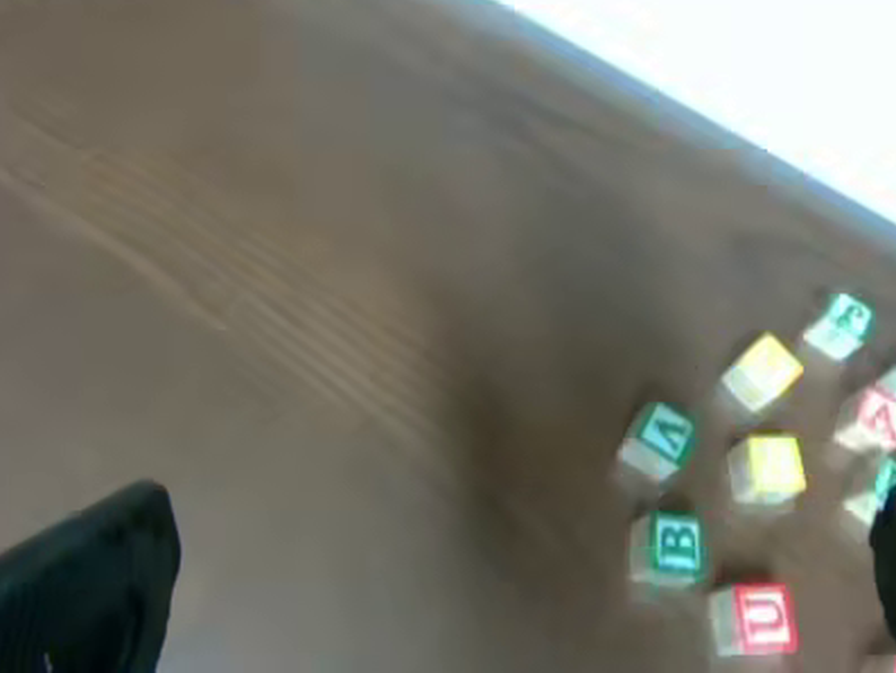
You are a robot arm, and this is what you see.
To point right at the red-lettered cube at <752, 615>, I need to shift 11.6 cm right and 24.2 cm down.
The approach depth from the fingertips to the yellow cube at <768, 369> is about 29.7 cm.
Relative to the jaws, the side-to-side position of the yellow cube at <768, 369> is 14.9 cm right.
Projected onto the approach axis, the distance from the fingertips to the red-lettered cube at <752, 615> comes to 17.9 cm.
